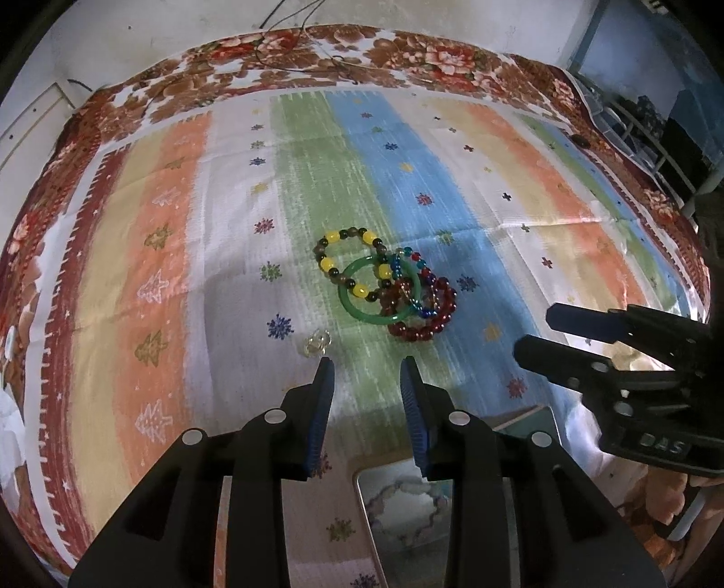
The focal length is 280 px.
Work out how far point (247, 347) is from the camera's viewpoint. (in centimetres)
I'd estimate 21.6 cm.
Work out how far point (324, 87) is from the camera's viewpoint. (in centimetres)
I'd estimate 45.7 cm.
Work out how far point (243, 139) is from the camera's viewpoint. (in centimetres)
I'd estimate 34.5 cm.
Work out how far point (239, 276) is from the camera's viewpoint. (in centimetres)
I'd estimate 24.5 cm.
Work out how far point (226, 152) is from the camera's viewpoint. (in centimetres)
I'd estimate 32.8 cm.
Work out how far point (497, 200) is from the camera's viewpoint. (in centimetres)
I'd estimate 34.6 cm.
